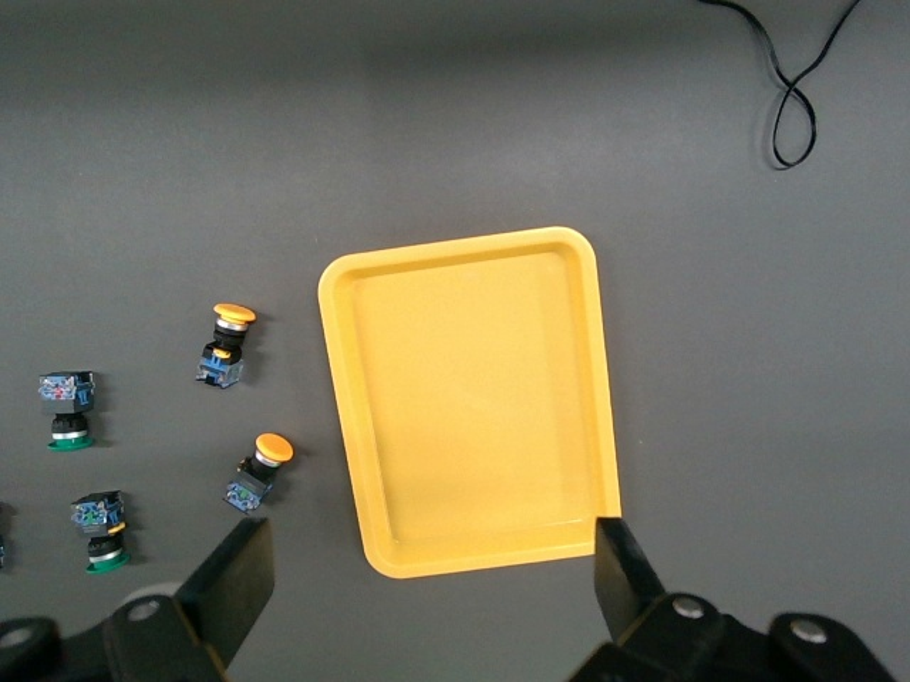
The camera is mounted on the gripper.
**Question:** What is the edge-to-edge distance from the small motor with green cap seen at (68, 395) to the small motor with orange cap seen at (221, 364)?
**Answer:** 5 inches.

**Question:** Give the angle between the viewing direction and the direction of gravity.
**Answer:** 8 degrees.

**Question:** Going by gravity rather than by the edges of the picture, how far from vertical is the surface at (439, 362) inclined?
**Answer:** 90 degrees.

